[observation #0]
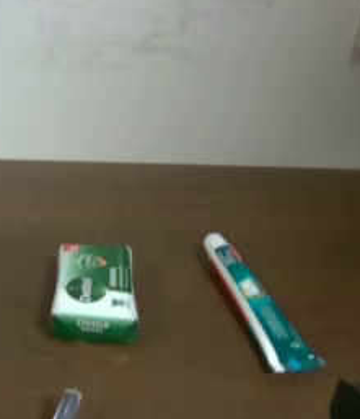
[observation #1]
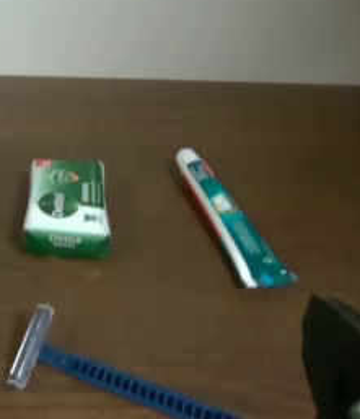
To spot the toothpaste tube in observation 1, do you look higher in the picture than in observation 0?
yes
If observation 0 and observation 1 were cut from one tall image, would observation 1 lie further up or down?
down
